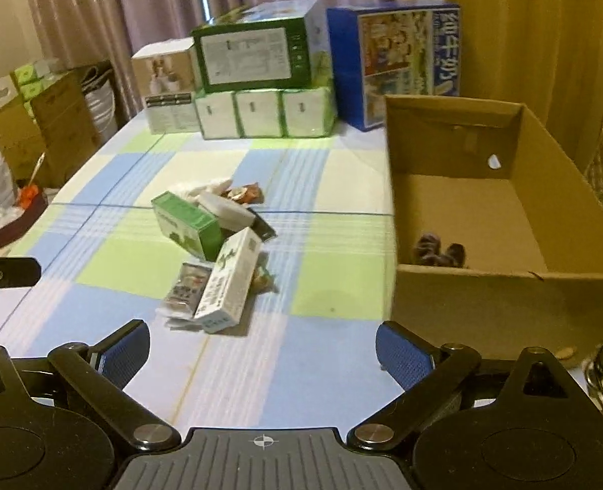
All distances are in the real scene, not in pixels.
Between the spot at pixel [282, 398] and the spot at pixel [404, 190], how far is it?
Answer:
That's roughly 34.2 cm.
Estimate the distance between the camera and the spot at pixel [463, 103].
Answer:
It's roughly 46.1 cm from the lens.
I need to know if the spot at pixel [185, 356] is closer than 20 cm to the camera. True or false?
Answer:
False
